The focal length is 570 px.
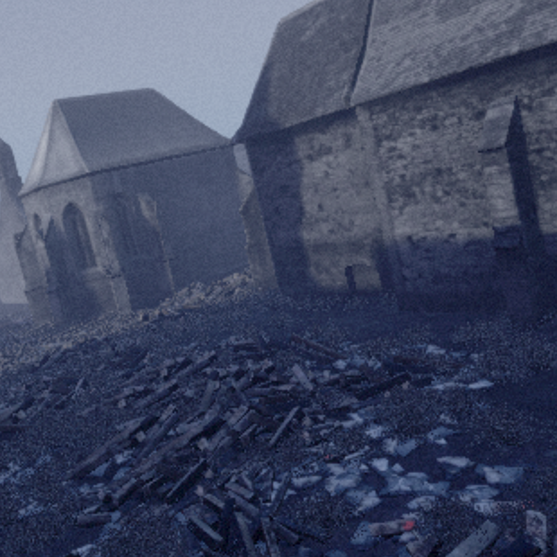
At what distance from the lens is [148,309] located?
2890cm

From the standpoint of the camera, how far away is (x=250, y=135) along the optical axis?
74.8 feet

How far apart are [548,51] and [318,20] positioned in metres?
10.3

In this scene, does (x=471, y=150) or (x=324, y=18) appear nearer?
(x=471, y=150)

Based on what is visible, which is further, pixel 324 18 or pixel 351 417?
pixel 324 18

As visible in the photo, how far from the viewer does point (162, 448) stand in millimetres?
12078

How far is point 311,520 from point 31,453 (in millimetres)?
7759

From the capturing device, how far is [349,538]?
8972 millimetres

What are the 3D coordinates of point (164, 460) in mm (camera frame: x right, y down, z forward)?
(-2361, 3657, 11585)

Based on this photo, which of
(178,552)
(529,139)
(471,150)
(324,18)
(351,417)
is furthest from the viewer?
(324,18)

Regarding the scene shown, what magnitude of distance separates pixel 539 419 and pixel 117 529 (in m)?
7.88

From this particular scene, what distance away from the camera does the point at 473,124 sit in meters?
16.9

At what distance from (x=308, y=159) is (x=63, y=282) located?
47.6 feet

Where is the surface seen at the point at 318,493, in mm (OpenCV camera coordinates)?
(534, 3327, 9498)

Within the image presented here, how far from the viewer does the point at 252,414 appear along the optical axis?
12.3 meters

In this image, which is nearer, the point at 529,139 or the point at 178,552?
the point at 178,552

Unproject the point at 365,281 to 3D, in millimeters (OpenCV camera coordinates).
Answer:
(3019, 30, 22488)

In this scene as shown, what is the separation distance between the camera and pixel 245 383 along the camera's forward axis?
15.0m

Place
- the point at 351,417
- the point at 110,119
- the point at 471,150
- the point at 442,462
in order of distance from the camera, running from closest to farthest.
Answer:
1. the point at 442,462
2. the point at 351,417
3. the point at 471,150
4. the point at 110,119

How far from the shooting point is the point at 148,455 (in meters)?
12.6

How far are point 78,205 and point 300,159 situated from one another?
41.4ft

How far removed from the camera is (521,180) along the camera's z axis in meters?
16.0

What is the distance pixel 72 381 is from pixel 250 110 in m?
13.1
